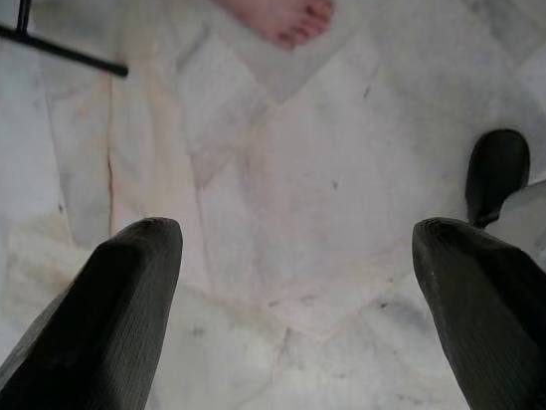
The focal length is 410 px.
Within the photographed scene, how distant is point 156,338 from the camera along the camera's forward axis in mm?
83

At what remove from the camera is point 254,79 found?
67.0 centimetres

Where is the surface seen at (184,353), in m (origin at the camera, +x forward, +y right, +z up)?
(0.761, -0.168, -0.281)

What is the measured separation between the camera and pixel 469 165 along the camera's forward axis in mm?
570

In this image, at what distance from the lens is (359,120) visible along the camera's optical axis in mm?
619

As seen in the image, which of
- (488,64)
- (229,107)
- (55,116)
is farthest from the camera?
(55,116)

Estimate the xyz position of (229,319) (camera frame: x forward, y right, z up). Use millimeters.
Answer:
(722, -79, -206)

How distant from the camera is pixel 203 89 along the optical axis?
2.319 feet

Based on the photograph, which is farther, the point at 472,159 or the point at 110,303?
the point at 472,159

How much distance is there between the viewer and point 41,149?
85.4 centimetres

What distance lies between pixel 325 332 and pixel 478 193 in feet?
1.052

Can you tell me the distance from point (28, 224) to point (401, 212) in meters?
0.786

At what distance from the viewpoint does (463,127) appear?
0.574 meters

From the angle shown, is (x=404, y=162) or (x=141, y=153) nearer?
(x=404, y=162)

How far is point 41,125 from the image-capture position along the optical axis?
0.850 meters

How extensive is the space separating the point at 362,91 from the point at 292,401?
53.2 cm

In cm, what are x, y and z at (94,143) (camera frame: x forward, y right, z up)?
(80.7, -36.1, 12.5)

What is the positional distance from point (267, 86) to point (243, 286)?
1.133ft

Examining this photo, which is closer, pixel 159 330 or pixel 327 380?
pixel 159 330

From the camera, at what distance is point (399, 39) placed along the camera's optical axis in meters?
0.590

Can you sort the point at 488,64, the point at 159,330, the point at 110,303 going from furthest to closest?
the point at 488,64 > the point at 159,330 > the point at 110,303

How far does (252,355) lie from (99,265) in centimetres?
69.2

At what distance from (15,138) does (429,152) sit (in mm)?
851
